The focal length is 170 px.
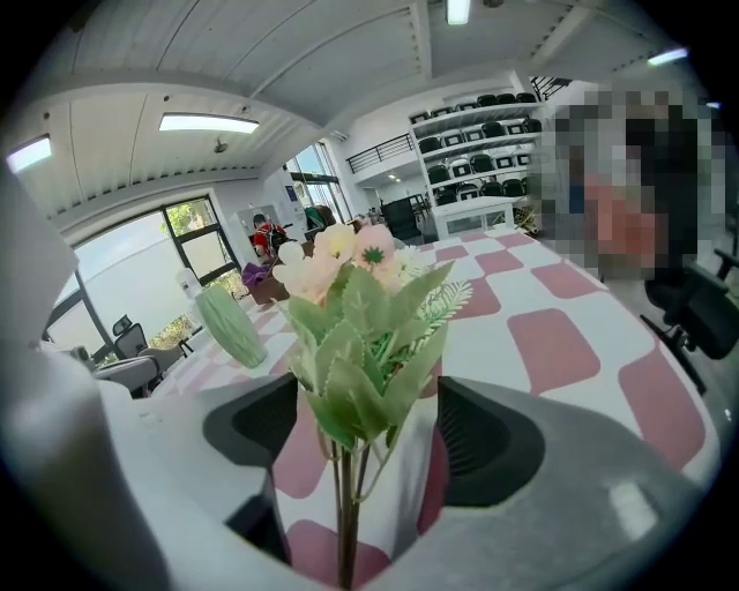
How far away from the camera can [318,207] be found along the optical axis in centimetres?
449.0

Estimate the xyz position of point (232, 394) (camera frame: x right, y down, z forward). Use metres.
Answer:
(-0.049, 0.038, 0.050)

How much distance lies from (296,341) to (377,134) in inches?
274.71

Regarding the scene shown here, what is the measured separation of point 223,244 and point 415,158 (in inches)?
232.82

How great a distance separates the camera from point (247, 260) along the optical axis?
2.767 m

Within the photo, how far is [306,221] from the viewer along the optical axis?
448.7 centimetres

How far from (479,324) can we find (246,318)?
0.923 ft

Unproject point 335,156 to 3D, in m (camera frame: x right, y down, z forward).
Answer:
(-1.068, -4.753, 5.179)

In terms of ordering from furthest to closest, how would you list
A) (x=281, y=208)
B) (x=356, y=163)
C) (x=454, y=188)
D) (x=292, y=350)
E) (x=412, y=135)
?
1. (x=356, y=163)
2. (x=281, y=208)
3. (x=454, y=188)
4. (x=412, y=135)
5. (x=292, y=350)

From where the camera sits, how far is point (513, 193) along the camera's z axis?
5.708 ft

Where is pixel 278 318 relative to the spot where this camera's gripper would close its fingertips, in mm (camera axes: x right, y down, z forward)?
(-177, 3, 238)

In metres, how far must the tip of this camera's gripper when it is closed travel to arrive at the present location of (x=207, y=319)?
0.205

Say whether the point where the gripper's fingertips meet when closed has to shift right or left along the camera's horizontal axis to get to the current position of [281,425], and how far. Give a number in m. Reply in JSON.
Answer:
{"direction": "left", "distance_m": 0.032}

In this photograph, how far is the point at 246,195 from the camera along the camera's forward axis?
2902 mm

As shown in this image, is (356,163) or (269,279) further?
(356,163)

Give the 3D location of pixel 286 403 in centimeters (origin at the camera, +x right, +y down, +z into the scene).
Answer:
(-3.7, 5.2, 6.9)

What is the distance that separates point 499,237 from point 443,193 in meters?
2.303

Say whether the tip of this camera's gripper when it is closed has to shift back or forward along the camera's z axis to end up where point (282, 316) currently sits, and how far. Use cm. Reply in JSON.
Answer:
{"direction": "forward", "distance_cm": 23.8}

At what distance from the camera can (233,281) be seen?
2.958 meters

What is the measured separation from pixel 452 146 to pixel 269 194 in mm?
3742

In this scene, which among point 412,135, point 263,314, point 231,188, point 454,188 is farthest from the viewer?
point 231,188

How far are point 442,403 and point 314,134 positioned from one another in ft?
12.442

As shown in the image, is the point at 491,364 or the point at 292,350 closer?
the point at 491,364

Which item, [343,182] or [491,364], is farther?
[343,182]

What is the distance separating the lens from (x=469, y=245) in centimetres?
33.8

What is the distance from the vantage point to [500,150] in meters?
1.547

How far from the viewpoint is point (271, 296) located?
1.496ft
